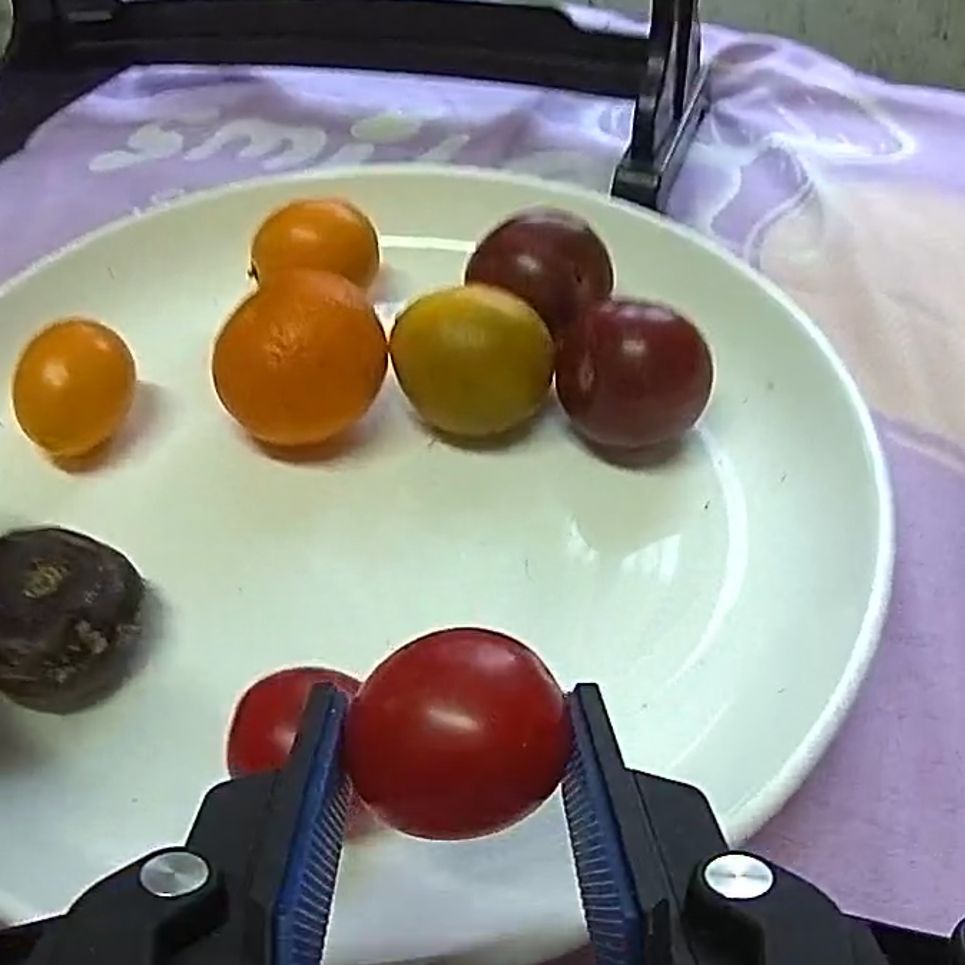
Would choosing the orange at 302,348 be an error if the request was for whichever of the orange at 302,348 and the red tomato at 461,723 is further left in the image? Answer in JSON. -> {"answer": "no"}
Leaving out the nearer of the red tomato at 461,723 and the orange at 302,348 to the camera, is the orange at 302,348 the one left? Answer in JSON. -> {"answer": "yes"}
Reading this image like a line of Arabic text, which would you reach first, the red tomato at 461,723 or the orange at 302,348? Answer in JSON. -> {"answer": "the red tomato"}
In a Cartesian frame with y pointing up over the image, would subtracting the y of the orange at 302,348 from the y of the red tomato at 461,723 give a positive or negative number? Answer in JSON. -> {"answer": "negative"}
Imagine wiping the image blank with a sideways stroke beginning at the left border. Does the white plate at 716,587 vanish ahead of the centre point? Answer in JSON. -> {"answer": "no"}
